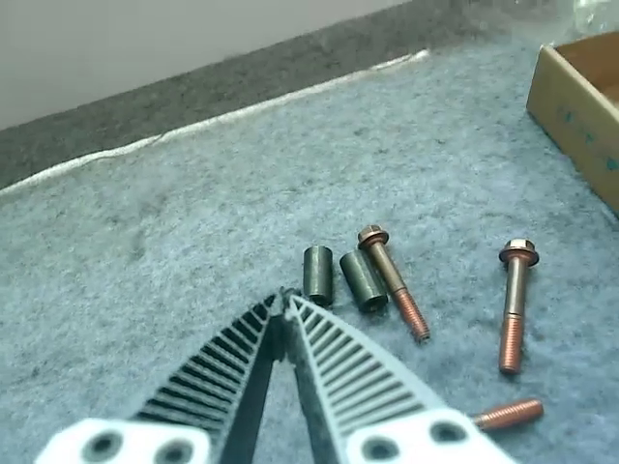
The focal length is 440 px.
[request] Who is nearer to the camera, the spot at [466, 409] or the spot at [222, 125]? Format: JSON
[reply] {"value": "spot at [466, 409]"}
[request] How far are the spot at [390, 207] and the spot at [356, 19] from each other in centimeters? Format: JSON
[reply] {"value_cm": 26.1}
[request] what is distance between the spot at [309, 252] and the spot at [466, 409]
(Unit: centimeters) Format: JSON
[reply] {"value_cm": 11.9}
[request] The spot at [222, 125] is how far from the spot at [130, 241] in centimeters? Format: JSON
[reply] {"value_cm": 13.3}
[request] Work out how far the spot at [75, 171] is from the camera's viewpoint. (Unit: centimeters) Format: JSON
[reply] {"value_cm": 38.3}
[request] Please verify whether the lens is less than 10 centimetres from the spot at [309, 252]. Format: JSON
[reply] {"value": false}
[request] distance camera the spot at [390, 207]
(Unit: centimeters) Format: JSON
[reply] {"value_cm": 29.4}
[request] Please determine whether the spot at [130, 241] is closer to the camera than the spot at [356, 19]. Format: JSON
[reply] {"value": true}
